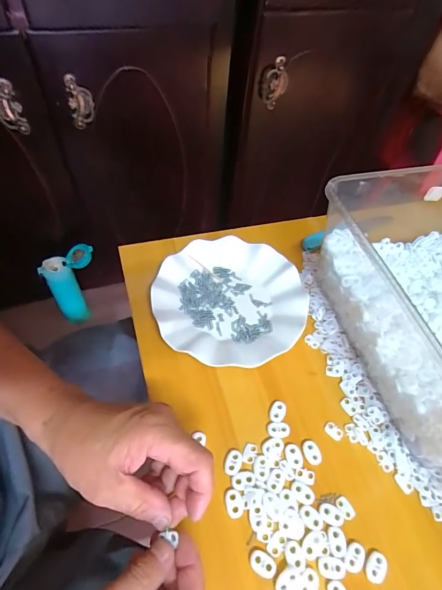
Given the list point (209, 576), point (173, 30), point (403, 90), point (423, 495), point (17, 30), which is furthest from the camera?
point (403, 90)

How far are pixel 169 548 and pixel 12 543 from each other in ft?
0.668

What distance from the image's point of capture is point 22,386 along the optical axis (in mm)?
286

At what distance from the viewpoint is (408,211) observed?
0.581 meters

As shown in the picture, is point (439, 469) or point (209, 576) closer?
point (209, 576)

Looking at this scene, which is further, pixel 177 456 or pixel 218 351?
pixel 218 351

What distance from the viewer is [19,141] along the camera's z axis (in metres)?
0.674

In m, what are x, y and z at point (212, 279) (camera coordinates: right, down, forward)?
(-0.010, -0.019, 0.463)

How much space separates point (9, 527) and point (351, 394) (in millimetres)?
381

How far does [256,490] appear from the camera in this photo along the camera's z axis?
0.322m

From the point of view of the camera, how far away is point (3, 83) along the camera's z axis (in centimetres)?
57.8

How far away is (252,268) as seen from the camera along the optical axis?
0.474 m

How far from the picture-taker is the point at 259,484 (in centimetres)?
32.7

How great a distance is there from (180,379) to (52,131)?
55.4 centimetres

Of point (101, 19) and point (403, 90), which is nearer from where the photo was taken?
point (101, 19)

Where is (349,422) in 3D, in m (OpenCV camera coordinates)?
(0.135, 0.135, 0.371)

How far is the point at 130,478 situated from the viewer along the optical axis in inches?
10.24

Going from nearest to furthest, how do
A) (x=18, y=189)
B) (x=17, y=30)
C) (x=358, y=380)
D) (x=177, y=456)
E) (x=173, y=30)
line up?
(x=177, y=456) < (x=358, y=380) < (x=17, y=30) < (x=173, y=30) < (x=18, y=189)

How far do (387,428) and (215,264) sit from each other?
277mm

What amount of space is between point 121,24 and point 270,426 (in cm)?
62.0

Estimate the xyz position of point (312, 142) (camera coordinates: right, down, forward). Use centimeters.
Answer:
(28.8, -47.6, 111.9)

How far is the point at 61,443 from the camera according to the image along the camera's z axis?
261 millimetres

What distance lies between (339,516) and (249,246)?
0.321m
